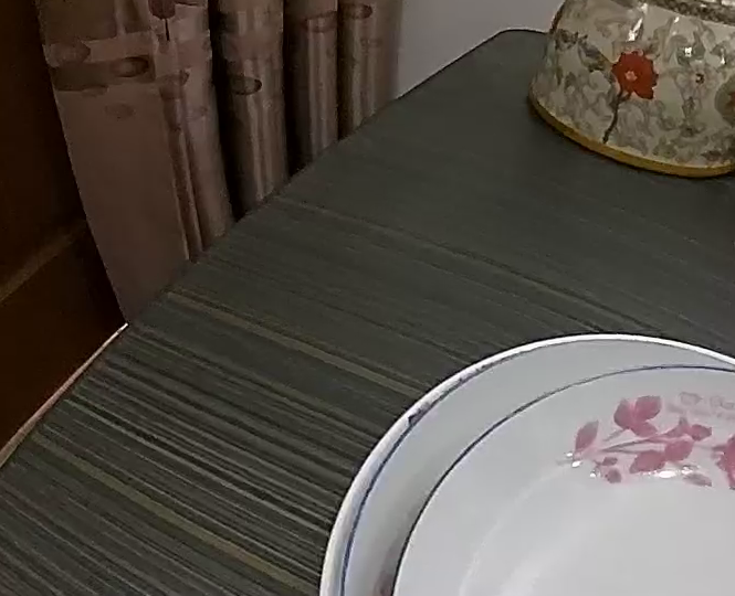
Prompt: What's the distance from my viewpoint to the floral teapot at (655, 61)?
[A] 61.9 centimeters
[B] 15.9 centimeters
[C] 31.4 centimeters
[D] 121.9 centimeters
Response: C

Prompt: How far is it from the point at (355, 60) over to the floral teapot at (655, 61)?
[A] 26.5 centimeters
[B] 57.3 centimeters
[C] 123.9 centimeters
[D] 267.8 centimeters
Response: B

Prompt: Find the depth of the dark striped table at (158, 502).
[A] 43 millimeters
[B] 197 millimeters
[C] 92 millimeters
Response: B

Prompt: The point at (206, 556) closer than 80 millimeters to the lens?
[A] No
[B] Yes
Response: A

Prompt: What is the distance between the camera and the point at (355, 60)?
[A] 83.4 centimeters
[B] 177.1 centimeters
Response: A

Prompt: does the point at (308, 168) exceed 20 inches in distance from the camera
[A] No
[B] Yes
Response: A

